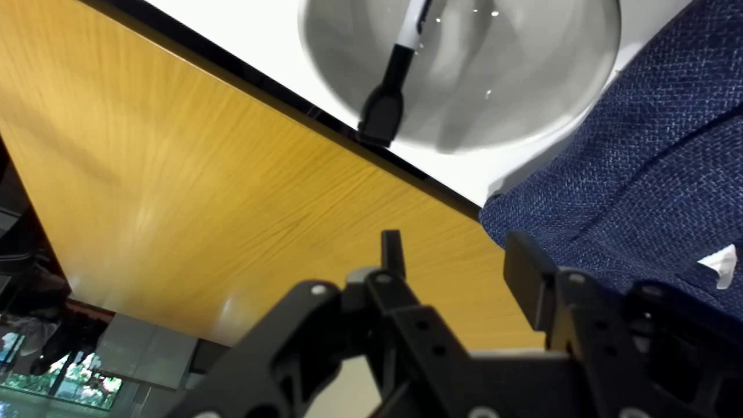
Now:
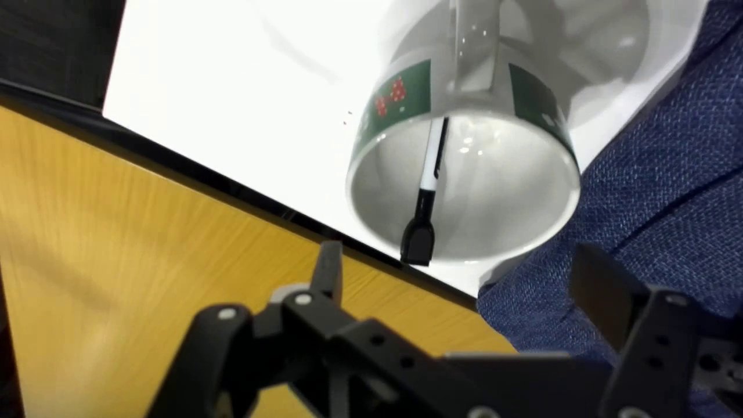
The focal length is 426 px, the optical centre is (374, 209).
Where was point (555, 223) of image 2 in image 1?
[574, 105]
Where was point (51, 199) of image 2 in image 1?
[20, 49]
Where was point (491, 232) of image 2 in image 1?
[494, 118]
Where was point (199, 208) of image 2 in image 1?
[175, 73]
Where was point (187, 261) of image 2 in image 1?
[175, 136]
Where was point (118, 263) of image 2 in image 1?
[107, 133]
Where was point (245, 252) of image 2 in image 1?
[233, 132]
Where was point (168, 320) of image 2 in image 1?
[169, 199]
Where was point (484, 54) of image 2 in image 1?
out of view
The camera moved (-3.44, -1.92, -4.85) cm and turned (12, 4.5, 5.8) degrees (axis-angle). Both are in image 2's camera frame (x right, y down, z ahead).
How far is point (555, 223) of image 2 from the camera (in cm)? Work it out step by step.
Same point in image 1: (574, 105)
Lens distortion: small
Corrected for the turn = (574, 105) rotated by (-12, -4.5, -5.8) degrees = (523, 181)
Parallax in y = 181 − 223 = -42 px
Pixels from centre = 181 − 209 = -28 px
Depth = (focal length × move down − pixels from centre × move ahead) ÷ parallax = (426 × (-1.92) − (-28) × (-4.85)) ÷ (-42) = (-817.92 − 135.8) ÷ (-42) = -953.72 ÷ (-42) = 22.7 cm
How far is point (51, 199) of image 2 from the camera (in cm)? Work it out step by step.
Same point in image 1: (20, 49)
Lens distortion: small
Corrected for the turn = (20, 49) rotated by (-12, -4.5, -5.8) degrees = (-32, 175)
Parallax in x = -32 − 51 = -83 px
Pixels from centre = -32 − 374 = -406 px
Depth = (focal length × move right − pixels from centre × move ahead) ÷ parallax = (426 × (-3.44) − (-406) × (-4.85)) ÷ (-83) = (-1465.44 − 1969.1) ÷ (-83) = -3434.54 ÷ (-83) = 41.4 cm
